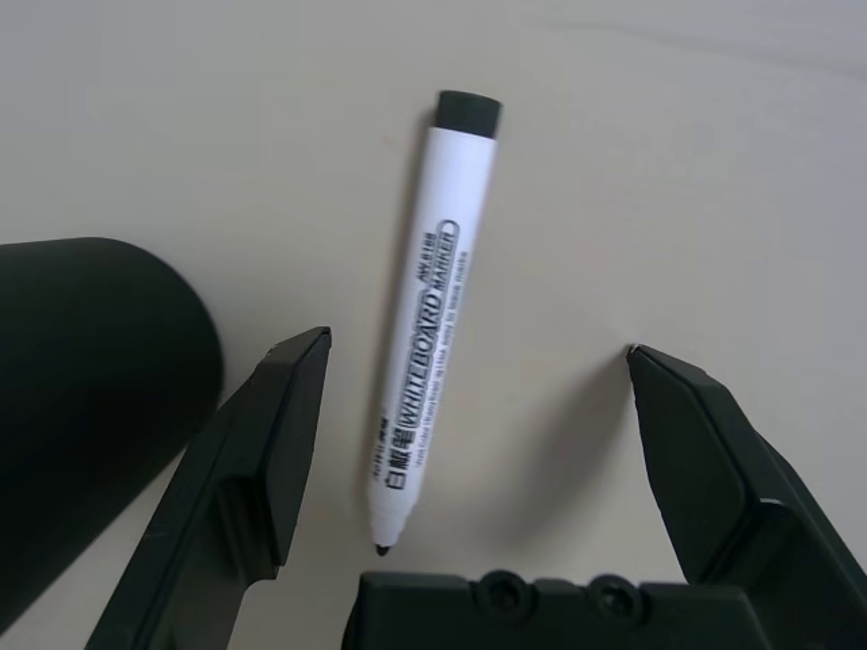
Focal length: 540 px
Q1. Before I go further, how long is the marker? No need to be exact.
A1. about 12 cm

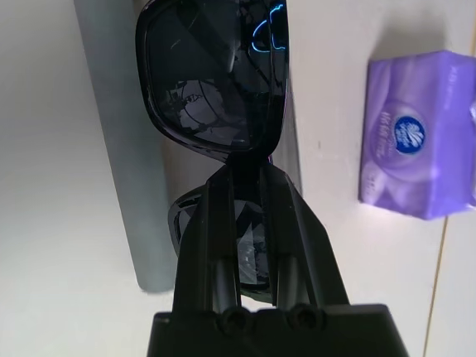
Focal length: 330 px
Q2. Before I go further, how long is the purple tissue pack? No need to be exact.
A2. about 11 cm

